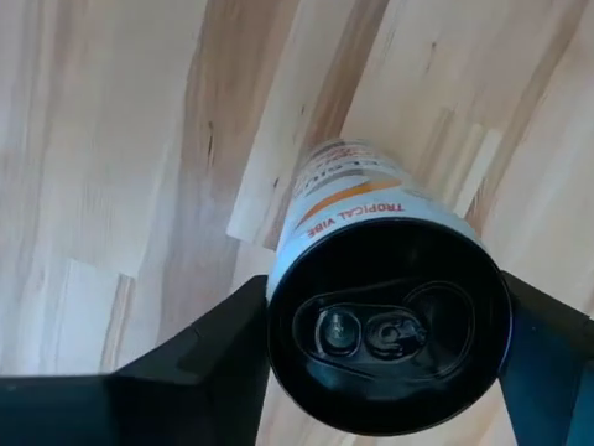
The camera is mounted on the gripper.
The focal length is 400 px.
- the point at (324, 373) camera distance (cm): 9
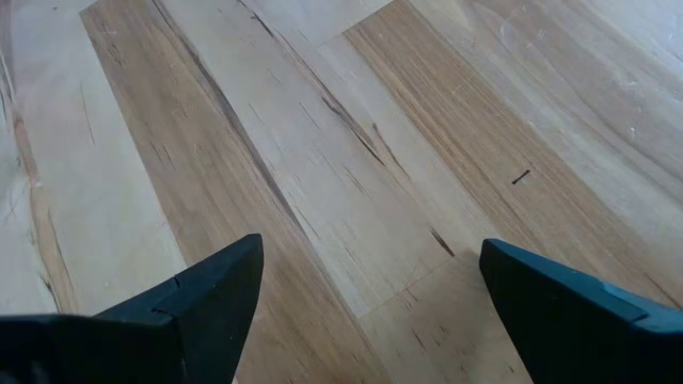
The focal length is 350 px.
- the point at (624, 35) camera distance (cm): 13
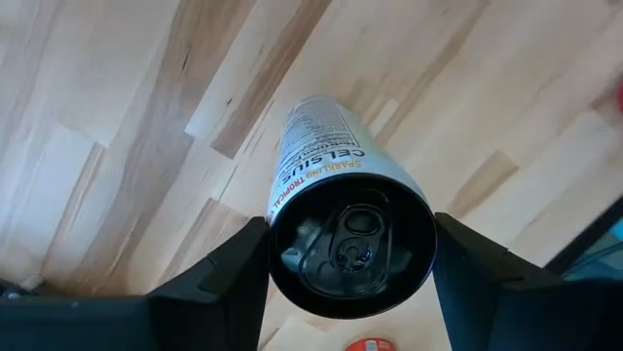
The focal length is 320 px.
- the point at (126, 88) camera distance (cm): 24
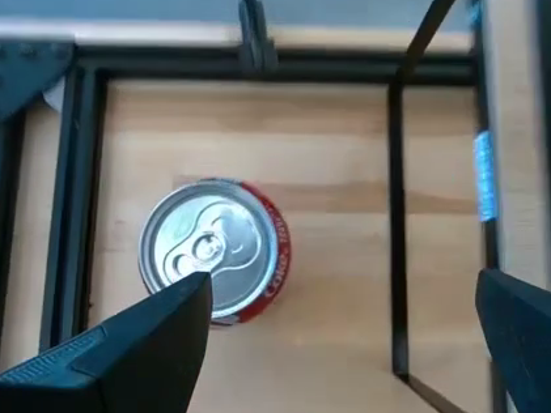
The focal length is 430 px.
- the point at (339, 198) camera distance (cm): 29
